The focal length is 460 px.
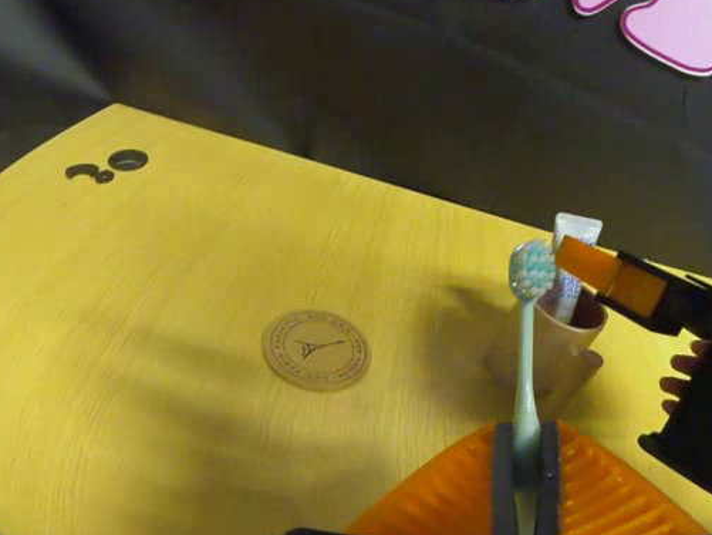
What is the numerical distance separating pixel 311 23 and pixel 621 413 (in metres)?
0.587

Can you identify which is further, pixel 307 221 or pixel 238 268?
pixel 307 221

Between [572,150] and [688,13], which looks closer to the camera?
[688,13]

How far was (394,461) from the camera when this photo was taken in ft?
1.005

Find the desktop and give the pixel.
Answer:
[93,377]

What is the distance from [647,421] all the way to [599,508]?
0.397 m

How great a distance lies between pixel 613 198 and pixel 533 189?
117 millimetres

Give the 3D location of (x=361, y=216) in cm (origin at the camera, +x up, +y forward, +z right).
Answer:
(6.8, 55.4, 0.6)

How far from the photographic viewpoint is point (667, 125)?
44.4 centimetres

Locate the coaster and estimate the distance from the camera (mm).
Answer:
(314, 349), 378 mm

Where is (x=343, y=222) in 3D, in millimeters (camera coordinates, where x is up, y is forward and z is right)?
(58, 533, -16)

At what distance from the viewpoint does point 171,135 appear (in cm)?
58.4

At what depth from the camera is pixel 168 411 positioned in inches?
11.67

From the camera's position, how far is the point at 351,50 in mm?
469

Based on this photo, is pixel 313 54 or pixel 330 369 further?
pixel 313 54

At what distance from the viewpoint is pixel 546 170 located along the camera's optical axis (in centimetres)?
53.5

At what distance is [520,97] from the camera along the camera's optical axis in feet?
1.539

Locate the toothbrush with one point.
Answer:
[529, 346]

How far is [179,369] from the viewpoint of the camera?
0.329 meters

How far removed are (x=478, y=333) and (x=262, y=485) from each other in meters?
0.271
